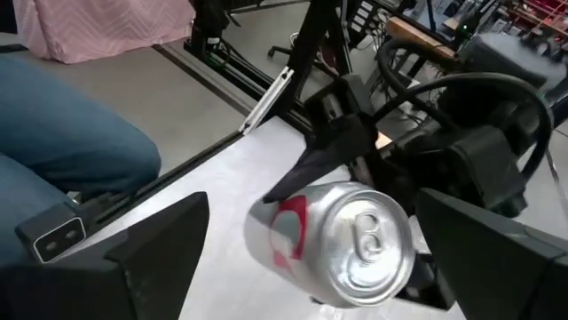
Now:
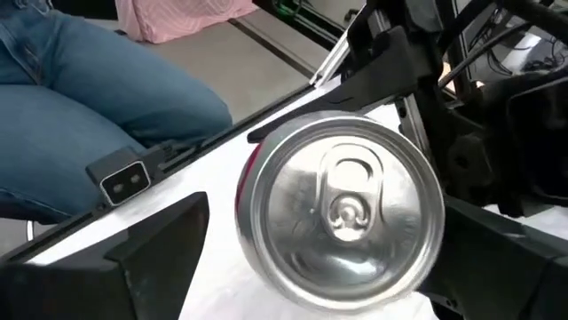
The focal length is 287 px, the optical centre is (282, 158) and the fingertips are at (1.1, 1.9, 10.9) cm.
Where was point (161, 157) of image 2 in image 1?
[97, 210]
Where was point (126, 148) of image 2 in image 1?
[61, 205]
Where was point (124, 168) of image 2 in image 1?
[61, 225]
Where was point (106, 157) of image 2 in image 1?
[38, 216]
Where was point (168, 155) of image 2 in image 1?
[104, 207]
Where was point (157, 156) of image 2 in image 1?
[93, 210]
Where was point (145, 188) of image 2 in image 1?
[79, 242]
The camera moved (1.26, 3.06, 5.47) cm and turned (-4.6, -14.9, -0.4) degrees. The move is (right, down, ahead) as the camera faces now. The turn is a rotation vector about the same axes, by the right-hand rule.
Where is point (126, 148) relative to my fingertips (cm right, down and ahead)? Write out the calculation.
In image 1: (61, 205)
Lens distortion: small
Without the rotation = (61, 205) rotated by (4.6, 14.9, 0.4) degrees = (163, 175)
Parallax in x = 163 − 126 = 37 px
Pixels from centre = 163 − 282 = -119 px
Depth = (focal length × move right − pixels from centre × move ahead) ÷ parallax = (287 × 1.26 − (-119) × 5.47) ÷ 37 = (361.62 − (-650.93)) ÷ 37 = 1012.55 ÷ 37 = 27.4 cm
Right of the camera ≈ -15.1 cm
Down from the camera ≈ -1.0 cm
From the fingertips = (right, down, depth) − fingertips = (-15.1, -1.0, 27.4) − (1.1, 1.9, 10.9) = (-16.2, -2.9, 16.5) cm
Between the fingers? no
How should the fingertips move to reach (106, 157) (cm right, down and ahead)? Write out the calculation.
In image 1: (38, 216)
Lens distortion: small
Without the rotation = (38, 216) rotated by (4.6, 14.9, 0.4) degrees = (147, 184)
Parallax in x = 147 − 106 = 41 px
Pixels from centre = 147 − 282 = -135 px
Depth = (focal length × move right − pixels from centre × move ahead) ÷ parallax = (287 × 1.26 − (-135) × 5.47) ÷ 41 = (361.62 − (-738.45)) ÷ 41 = 1100.07 ÷ 41 = 26.8 cm
Right of the camera ≈ -16.6 cm
Down from the camera ≈ -0.1 cm
From the fingertips = (right, down, depth) − fingertips = (-16.6, -0.1, 26.8) − (1.1, 1.9, 10.9) = (-17.7, -2.0, 15.9) cm
Between the fingers? no
